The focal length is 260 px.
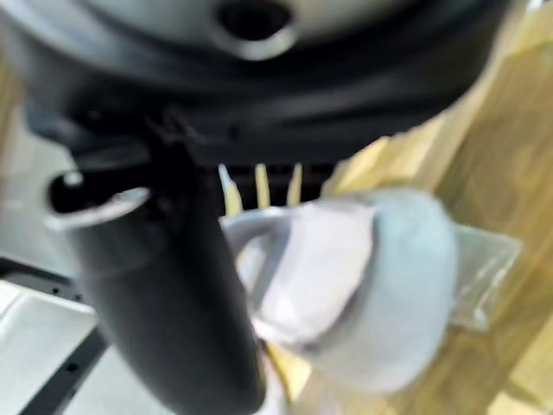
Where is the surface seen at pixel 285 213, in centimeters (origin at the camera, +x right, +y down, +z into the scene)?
(0.4, -0.1, 13.1)

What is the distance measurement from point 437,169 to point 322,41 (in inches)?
3.95

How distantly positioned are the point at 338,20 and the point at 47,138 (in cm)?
5.8

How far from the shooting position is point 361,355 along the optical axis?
0.362 ft

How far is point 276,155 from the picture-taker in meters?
0.065

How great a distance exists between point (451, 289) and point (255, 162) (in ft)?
0.336

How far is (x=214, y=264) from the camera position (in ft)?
0.199

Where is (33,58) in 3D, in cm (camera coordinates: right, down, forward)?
(-3.9, -2.5, 4.1)

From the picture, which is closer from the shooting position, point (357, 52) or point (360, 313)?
point (357, 52)

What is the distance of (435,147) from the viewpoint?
11.9 cm

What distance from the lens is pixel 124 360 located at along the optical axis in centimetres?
6.2

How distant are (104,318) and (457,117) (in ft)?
0.470

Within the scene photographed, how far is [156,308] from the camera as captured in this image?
5.4 centimetres

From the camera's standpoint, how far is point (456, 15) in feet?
0.137

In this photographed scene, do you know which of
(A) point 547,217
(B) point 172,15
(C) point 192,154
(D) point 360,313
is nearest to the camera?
(B) point 172,15

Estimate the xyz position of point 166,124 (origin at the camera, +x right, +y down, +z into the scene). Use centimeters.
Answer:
(-2.2, -1.8, 5.2)

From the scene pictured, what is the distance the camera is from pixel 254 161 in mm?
67

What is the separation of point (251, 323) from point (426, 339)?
8.1 cm

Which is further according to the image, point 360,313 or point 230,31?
point 360,313

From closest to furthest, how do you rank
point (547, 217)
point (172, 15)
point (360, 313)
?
point (172, 15)
point (360, 313)
point (547, 217)

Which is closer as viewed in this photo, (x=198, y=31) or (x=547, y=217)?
(x=198, y=31)

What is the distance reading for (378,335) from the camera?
0.109m

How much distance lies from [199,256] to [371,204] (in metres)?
0.087
